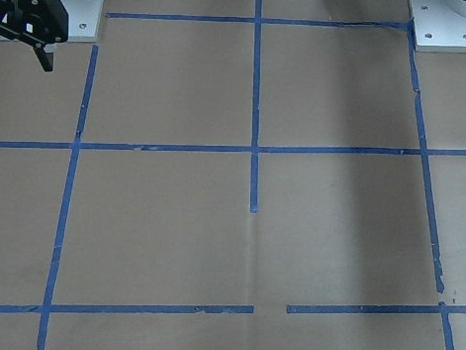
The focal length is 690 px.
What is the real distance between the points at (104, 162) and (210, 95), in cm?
18.5
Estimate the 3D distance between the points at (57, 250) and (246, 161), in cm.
27.5
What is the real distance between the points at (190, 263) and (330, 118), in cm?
29.7
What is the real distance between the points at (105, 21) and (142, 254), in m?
0.406
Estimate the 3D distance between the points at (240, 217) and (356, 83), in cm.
28.7
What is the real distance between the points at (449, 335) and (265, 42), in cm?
52.8
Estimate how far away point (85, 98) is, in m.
0.997
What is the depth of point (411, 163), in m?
0.974
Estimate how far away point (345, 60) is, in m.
1.052
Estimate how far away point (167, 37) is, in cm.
106.2
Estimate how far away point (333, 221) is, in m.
0.918
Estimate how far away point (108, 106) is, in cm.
99.3
